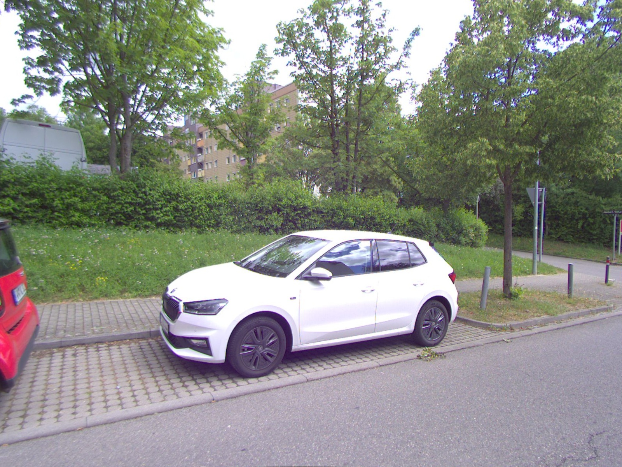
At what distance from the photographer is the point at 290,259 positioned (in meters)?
4.31

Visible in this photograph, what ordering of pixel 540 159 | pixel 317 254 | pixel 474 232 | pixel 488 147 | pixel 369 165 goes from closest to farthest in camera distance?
pixel 317 254, pixel 488 147, pixel 540 159, pixel 474 232, pixel 369 165

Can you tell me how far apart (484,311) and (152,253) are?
21.3 ft

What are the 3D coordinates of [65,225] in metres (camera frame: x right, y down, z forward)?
(-5.50, -0.17, 8.45)

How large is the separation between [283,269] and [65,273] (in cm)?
468

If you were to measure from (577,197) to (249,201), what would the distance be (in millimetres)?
22381

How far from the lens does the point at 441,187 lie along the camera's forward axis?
337 inches

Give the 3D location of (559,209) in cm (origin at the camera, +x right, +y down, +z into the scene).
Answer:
(1592, -146, 2491)

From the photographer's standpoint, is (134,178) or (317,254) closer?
(317,254)

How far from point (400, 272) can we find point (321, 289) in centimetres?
122

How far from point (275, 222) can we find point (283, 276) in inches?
313

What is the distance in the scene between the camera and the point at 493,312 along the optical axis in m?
6.75

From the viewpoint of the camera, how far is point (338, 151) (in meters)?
14.0

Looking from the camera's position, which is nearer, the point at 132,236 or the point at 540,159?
the point at 540,159

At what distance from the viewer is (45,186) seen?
8.48 metres

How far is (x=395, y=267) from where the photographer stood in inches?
193

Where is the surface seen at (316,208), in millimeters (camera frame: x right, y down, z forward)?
(173, -844, 13352)

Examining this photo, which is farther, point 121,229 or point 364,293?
point 121,229

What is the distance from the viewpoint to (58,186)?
342 inches

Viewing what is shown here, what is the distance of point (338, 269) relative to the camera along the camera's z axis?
444cm

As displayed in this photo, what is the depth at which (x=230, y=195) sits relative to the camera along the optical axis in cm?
1127

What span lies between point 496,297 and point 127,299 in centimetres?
717

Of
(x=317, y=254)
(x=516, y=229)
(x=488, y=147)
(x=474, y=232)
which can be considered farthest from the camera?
(x=516, y=229)
